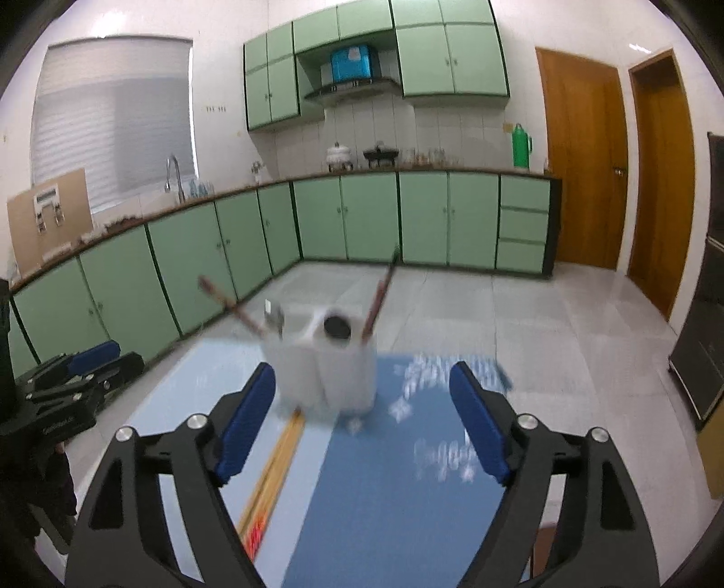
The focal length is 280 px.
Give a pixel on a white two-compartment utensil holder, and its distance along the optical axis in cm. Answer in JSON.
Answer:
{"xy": [327, 362], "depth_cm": 31.6}

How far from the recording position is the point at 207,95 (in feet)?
5.485

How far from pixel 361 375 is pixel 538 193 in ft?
6.165

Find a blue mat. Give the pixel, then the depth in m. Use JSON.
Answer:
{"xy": [385, 474], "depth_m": 0.265}

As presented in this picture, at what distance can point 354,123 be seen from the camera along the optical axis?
228.3 centimetres

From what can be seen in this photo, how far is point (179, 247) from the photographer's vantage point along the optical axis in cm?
132.2

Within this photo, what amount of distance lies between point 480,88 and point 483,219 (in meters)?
0.984

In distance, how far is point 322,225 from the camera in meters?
2.307

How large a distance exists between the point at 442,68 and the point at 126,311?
2518mm

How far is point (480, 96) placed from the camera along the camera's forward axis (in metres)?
1.482

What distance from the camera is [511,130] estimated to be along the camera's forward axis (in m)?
1.804

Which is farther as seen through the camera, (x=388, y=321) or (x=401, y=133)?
(x=401, y=133)

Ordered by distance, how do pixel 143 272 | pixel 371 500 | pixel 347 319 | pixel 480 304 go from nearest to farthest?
pixel 371 500
pixel 347 319
pixel 143 272
pixel 480 304

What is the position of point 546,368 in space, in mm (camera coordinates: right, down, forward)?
(829, 330, 1020)

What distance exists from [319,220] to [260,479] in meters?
2.222

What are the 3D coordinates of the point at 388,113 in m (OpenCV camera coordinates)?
(0.238, -1.659, 2.133)

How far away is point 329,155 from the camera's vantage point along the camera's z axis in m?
2.186

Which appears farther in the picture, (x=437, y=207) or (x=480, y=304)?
(x=437, y=207)

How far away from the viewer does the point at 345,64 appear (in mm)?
1758
